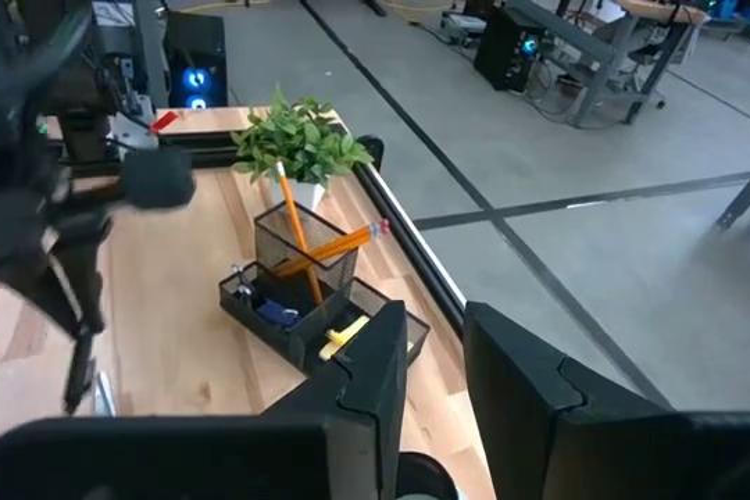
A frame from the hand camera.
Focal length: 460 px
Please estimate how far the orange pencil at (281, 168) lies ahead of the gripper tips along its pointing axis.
~40.4 cm.
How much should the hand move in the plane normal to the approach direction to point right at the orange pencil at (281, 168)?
14.4 cm left, 4.0 cm down.
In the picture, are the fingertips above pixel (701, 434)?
Yes.
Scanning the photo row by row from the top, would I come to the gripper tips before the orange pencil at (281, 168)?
No.
